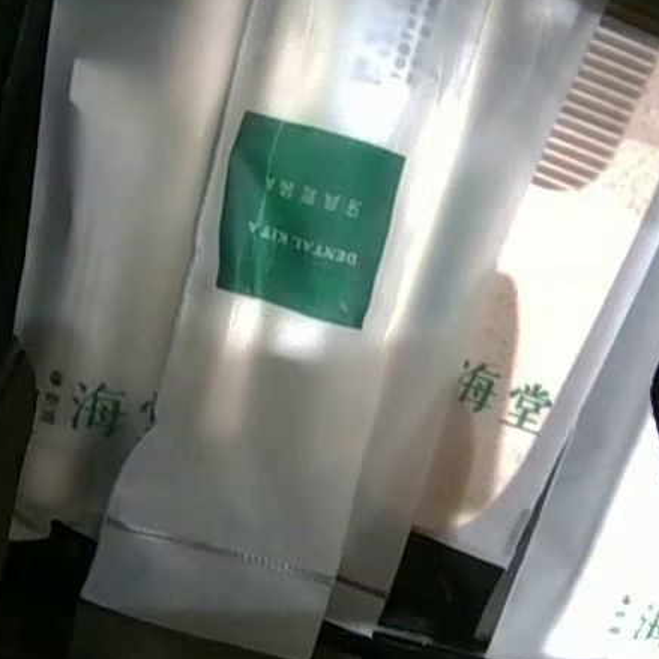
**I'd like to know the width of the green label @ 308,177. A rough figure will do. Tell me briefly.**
Just about 3 cm.

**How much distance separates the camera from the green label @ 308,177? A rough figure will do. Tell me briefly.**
Estimated at 15 cm.

